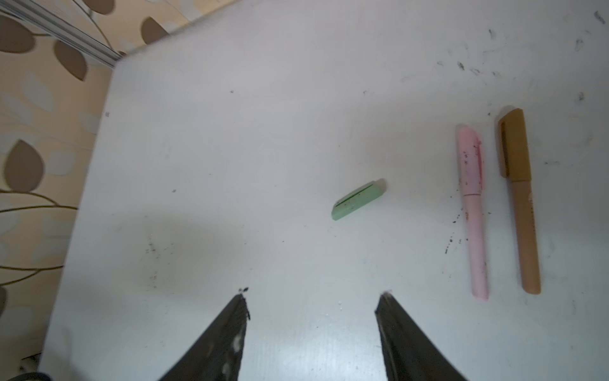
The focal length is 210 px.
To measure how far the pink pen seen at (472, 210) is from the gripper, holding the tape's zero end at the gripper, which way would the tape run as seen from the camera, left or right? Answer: Right.
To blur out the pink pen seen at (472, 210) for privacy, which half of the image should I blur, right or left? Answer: Right.
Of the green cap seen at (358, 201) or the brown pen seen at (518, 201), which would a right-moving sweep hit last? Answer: The brown pen.
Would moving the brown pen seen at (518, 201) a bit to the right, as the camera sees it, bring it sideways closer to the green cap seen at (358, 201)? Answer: No.
